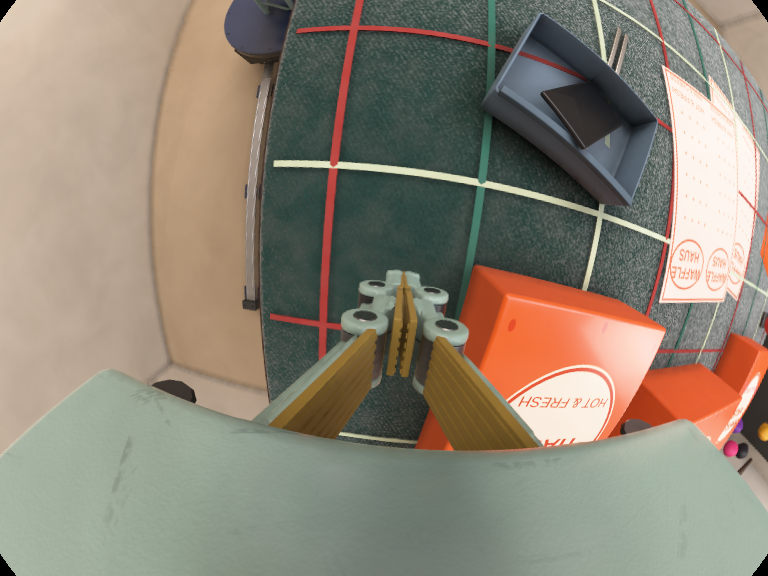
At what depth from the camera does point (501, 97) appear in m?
0.229

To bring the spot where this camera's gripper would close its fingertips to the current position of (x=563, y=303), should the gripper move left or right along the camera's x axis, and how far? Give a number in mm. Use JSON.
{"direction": "right", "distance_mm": 164}

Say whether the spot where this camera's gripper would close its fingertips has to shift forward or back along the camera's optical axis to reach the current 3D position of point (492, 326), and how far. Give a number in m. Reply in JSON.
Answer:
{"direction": "forward", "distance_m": 0.048}

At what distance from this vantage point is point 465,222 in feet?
1.085

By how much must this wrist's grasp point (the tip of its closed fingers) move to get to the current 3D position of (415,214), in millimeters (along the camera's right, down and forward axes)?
(26, -98, 132)

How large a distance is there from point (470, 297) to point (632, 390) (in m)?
0.277

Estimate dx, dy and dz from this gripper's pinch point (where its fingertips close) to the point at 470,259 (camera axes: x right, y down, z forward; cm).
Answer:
(9.6, -4.4, 14.0)

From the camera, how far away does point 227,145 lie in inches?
38.71

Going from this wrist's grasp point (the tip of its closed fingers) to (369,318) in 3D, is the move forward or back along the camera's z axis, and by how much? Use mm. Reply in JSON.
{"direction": "back", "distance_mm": 79}

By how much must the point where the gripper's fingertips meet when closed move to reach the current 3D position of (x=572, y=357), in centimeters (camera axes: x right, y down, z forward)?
(18.9, 6.6, 4.8)

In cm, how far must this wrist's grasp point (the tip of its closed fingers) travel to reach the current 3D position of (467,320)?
15.8

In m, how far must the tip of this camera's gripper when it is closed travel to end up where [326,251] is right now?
0.178

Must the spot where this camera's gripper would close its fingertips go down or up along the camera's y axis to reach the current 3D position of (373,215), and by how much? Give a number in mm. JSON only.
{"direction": "up", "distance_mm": 97}

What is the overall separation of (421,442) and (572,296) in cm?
31.6

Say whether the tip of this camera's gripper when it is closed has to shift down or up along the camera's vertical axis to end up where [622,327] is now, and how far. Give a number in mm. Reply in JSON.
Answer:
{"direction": "down", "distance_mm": 36}

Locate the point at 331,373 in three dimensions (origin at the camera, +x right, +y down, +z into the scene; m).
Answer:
(-0.016, 0.026, 0.082)

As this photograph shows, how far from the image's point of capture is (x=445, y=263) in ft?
1.140

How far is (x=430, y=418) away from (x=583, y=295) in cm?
28.2

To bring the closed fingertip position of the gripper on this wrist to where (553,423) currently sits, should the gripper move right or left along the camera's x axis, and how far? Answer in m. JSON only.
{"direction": "right", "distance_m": 0.197}

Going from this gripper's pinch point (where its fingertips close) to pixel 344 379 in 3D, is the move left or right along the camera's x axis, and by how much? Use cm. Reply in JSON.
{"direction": "left", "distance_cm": 2.5}
